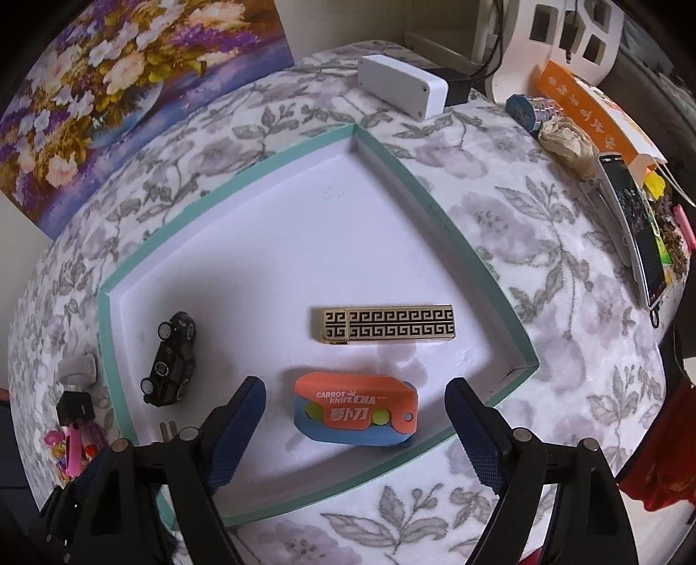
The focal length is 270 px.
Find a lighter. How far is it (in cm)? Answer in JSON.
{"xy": [386, 323], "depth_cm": 15.5}
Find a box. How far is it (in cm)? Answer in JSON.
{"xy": [436, 212], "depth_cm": 16.4}
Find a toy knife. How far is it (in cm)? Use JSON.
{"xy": [354, 410], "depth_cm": 13.8}
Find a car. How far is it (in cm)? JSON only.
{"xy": [169, 359], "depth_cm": 14.8}
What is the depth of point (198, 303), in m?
0.19
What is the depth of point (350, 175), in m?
0.21
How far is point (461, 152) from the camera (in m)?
0.21
